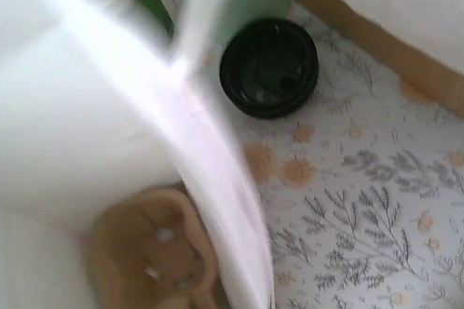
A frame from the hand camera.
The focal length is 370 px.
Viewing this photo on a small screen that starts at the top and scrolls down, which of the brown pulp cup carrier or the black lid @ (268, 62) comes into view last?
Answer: the brown pulp cup carrier
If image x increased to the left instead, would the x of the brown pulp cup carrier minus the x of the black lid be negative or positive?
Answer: positive
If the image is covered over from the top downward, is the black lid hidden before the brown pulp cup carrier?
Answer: yes
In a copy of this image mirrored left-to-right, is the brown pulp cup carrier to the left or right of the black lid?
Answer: right
